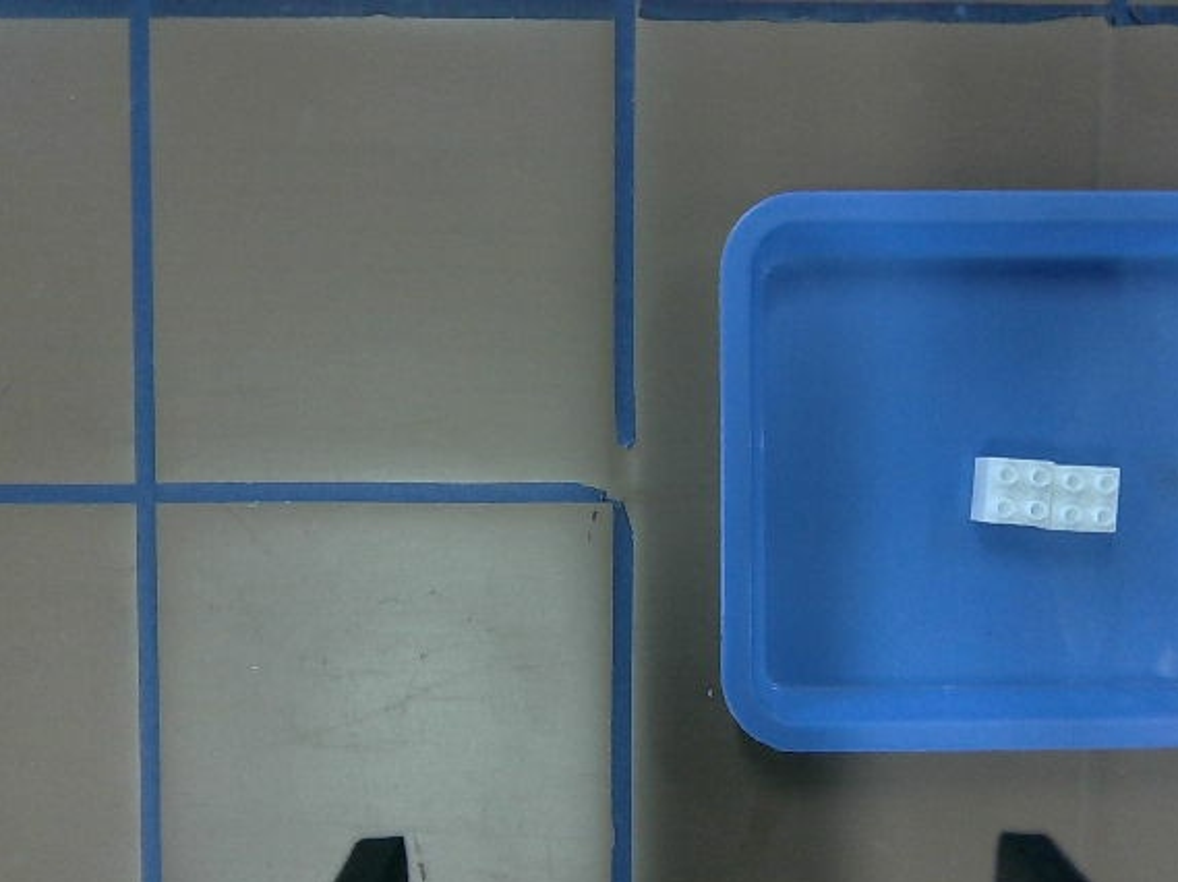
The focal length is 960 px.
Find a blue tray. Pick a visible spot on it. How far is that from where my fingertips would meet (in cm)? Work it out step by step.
Where the fingertips would meet: at (707, 845), depth ≈ 16.0 cm
Blue tray: at (909, 336), depth ≈ 48.2 cm
Ahead = object depth - fingertip depth = 48.2 - 16.0 = 32.2 cm
Right of the fingertips ≈ 12.7 cm
Down from the fingertips ≈ -14.0 cm
Straight-line distance = √(ahead² + right² + down²) = √(32.2² + 12.7² + (-14.0)²) = 37.3 cm
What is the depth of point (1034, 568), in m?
0.488
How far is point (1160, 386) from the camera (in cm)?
48.4
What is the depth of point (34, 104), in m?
0.474
